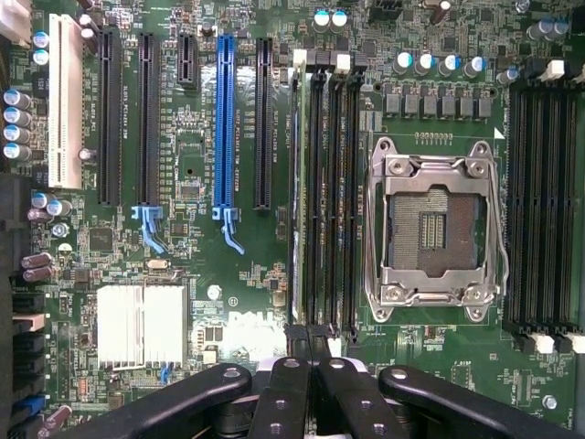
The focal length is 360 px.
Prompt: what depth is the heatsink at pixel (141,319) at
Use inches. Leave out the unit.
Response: 7

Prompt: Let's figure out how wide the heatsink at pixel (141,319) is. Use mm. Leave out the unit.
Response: 45

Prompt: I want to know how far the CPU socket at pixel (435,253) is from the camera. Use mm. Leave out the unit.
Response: 201

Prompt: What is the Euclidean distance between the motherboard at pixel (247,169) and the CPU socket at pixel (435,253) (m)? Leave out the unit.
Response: 0.11

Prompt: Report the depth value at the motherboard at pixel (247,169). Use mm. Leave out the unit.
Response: 198

